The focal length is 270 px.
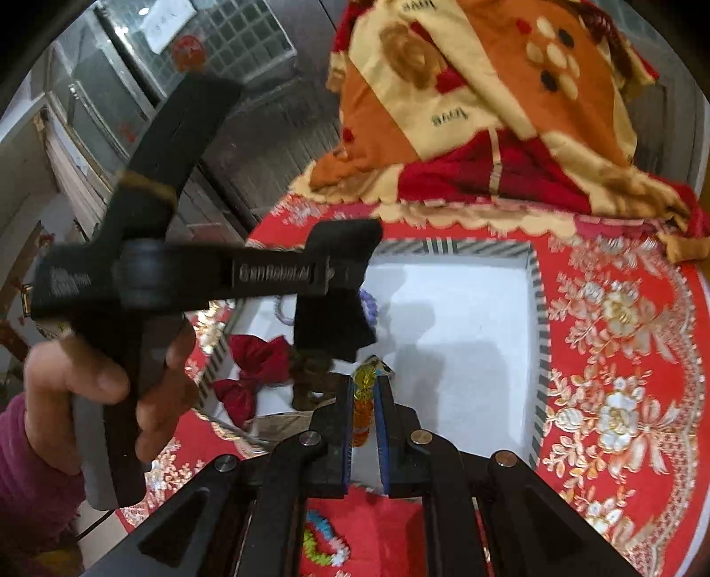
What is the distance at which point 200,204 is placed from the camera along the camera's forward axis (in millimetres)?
1055

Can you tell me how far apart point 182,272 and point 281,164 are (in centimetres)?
90.9

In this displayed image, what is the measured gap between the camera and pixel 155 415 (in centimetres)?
9.1

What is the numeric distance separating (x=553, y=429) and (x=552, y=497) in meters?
0.157

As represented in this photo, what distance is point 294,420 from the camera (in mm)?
206

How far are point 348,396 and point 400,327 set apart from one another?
0.158 meters

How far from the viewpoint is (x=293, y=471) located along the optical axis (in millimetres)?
64

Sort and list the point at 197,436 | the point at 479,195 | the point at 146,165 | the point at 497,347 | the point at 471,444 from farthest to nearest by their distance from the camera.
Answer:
the point at 479,195
the point at 197,436
the point at 497,347
the point at 471,444
the point at 146,165

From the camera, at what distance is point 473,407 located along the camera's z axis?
0.194 m

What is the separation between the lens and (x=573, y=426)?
15.2 centimetres

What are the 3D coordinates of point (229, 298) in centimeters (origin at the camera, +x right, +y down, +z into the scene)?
(-3.8, -0.5, 7.5)

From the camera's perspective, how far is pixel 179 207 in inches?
50.19

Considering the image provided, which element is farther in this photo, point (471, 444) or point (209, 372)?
point (209, 372)

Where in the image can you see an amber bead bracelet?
[363, 400]

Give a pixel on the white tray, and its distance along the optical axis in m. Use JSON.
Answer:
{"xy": [466, 310], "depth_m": 0.241}

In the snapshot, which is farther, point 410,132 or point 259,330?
point 410,132

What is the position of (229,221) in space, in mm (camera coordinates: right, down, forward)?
(-598, -437, 1124)

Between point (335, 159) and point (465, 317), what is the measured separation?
401mm

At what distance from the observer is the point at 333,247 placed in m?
0.187
